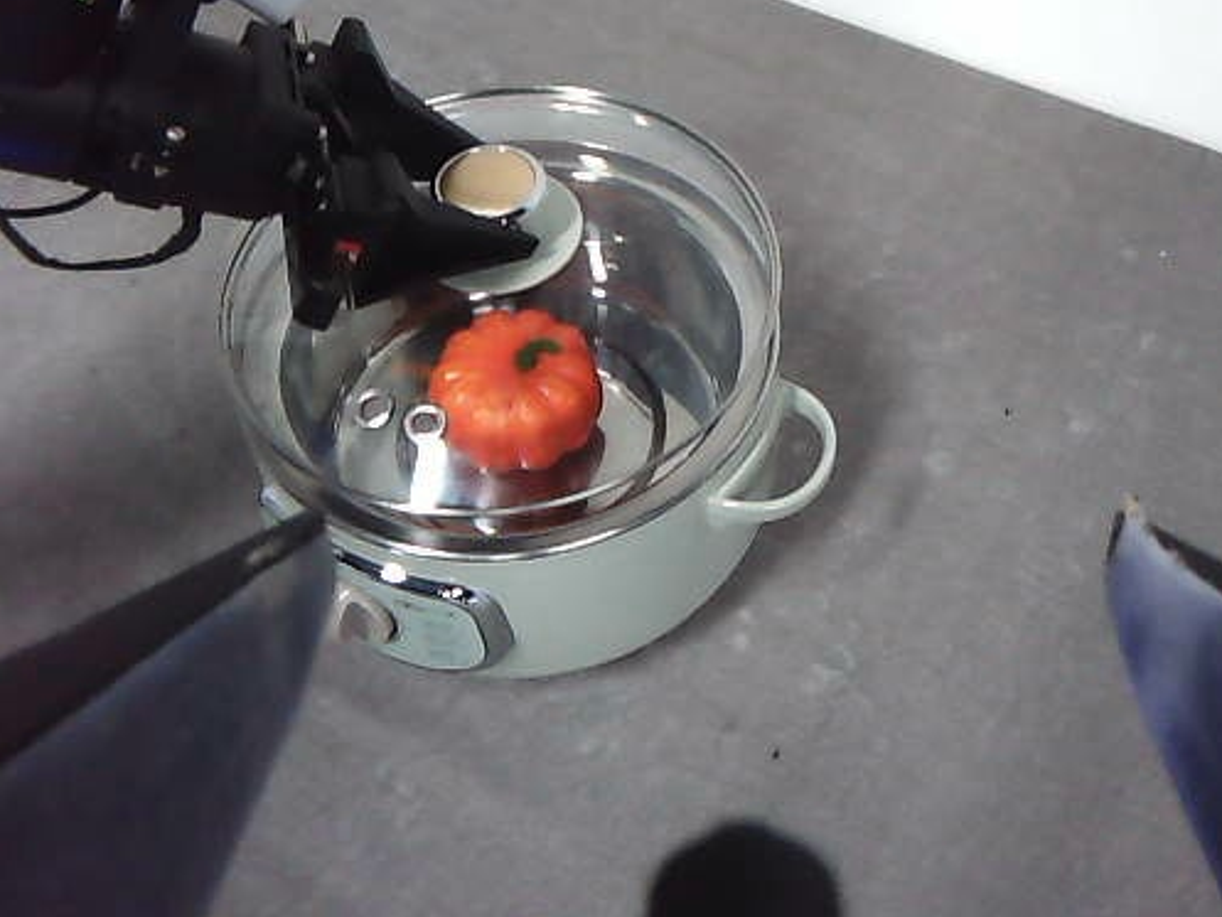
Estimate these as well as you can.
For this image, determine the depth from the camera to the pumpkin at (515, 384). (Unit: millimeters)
504
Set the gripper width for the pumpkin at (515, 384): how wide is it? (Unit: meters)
0.079
